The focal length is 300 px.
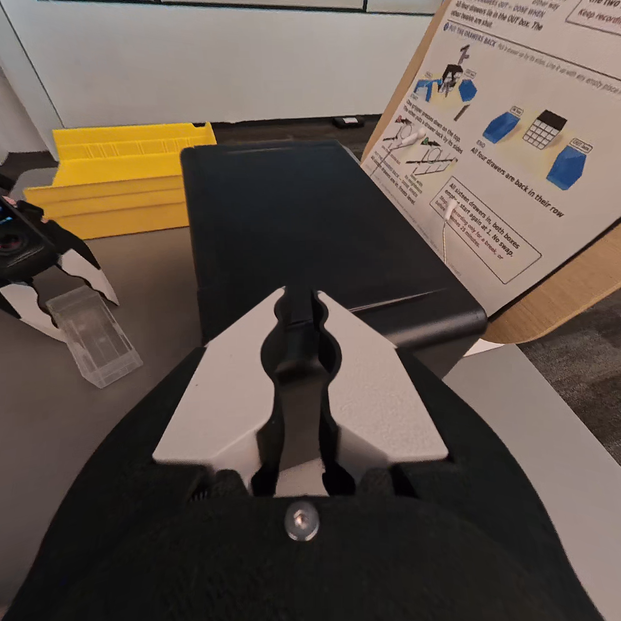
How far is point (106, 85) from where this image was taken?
219.7 centimetres

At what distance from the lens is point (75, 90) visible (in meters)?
2.162

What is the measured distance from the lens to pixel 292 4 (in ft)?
7.373

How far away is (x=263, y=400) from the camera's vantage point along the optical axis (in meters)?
0.077

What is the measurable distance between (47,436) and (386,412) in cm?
39.5

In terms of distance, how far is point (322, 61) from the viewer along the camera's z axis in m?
2.520

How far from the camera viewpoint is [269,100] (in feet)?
8.524

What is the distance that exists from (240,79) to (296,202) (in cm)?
288.1

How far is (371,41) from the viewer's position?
2.531m

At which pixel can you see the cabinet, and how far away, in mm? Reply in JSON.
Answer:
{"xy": [297, 222], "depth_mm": 219}

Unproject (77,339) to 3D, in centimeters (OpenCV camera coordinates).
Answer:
(-30.3, 3.8, 38.0)

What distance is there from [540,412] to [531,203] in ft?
0.871

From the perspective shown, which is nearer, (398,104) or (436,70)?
(436,70)

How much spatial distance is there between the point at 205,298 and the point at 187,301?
29.6 centimetres

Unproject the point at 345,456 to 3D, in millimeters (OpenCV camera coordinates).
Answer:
(8, 35, 71)

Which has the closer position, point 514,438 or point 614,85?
point 614,85

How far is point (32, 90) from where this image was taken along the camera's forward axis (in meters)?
2.007

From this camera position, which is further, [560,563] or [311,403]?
[311,403]
